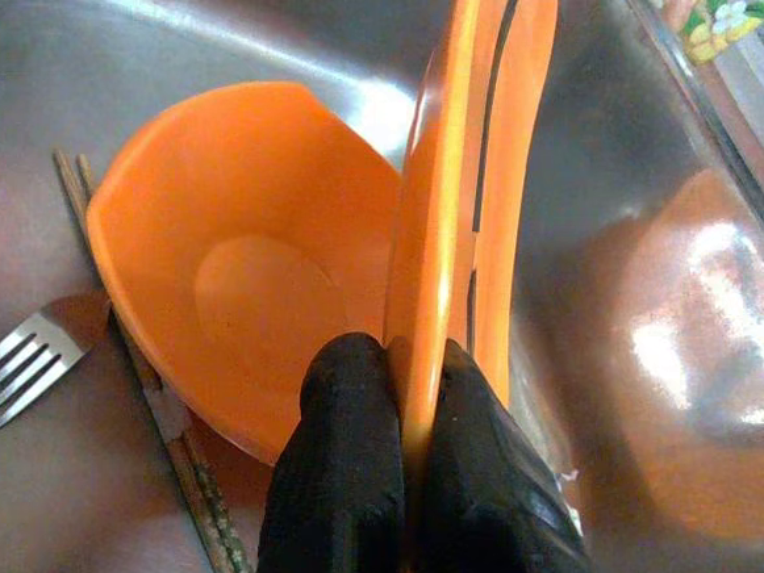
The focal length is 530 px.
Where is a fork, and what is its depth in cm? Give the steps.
Location: (51, 341)
Endpoints: (13, 331), (57, 379)
Apparent size = √((57 − 13)² + (379 − 331)²) = 65 px
True size ≈ 2.2 cm
Distance from the camera = focal length × true size ÷ apparent size = 530 × 2.2 ÷ 65 = 17.9 cm
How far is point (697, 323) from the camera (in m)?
0.275
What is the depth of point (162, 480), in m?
0.190
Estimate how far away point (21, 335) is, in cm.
17.9
